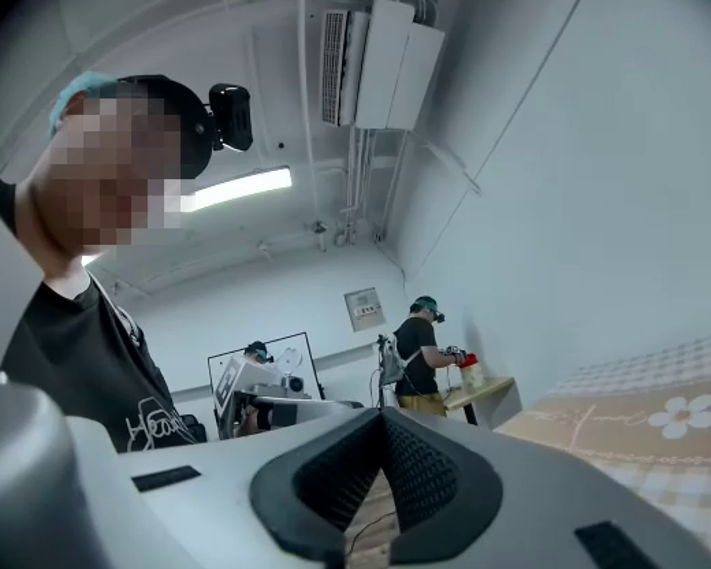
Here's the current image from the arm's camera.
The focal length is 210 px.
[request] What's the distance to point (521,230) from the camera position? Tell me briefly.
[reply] Point (521,230) has a depth from the camera of 1.01 m.
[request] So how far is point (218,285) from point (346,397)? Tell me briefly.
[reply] The distance from point (218,285) to point (346,397) is 2.49 m.
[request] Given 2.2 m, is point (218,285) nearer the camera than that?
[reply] no
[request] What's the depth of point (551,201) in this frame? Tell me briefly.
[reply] The distance between the lens and point (551,201) is 0.77 m.
